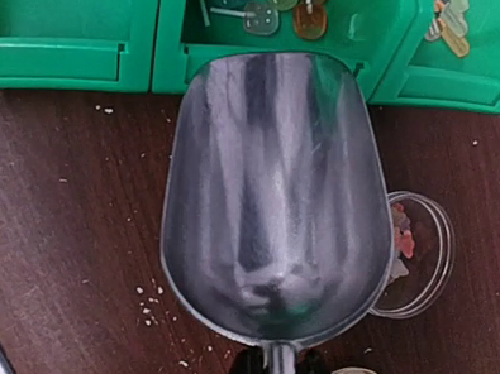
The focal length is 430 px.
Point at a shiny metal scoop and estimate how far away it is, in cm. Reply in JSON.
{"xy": [276, 241], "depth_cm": 9.3}
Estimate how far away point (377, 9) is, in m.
0.217
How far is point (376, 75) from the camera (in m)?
0.226
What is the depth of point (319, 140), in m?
0.106
